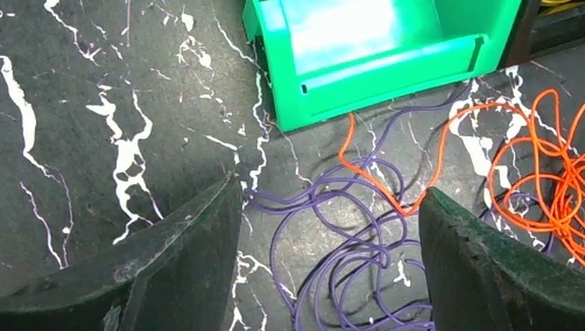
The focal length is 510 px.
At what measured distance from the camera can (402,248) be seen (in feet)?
0.953

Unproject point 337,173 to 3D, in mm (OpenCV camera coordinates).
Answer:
(26, 4, 282)

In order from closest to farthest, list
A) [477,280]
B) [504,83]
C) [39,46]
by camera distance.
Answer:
1. [477,280]
2. [39,46]
3. [504,83]

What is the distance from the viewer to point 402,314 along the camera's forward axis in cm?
29.4

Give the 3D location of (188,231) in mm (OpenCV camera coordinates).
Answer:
(-21, 13, 107)

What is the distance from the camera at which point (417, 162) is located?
28.8cm

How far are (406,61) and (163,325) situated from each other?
0.181 meters

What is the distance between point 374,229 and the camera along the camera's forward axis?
0.288m

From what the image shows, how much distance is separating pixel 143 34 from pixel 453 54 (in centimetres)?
15.9

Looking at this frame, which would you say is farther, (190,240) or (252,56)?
(252,56)

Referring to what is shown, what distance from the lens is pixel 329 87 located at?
23.4 cm

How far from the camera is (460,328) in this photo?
0.328ft

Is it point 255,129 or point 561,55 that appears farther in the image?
point 561,55

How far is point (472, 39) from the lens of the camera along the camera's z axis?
0.241 meters

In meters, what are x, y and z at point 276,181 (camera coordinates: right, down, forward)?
(-0.008, 0.008, 0.278)

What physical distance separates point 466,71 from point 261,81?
10.9 centimetres

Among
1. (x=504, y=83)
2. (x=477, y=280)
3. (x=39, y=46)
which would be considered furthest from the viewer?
(x=504, y=83)

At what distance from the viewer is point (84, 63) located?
26.2 cm

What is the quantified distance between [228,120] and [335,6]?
0.085 m

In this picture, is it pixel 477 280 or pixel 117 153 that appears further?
pixel 117 153

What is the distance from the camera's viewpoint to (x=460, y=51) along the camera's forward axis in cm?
24.2

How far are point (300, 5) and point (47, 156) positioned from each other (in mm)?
151

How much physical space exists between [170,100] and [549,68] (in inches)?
8.84
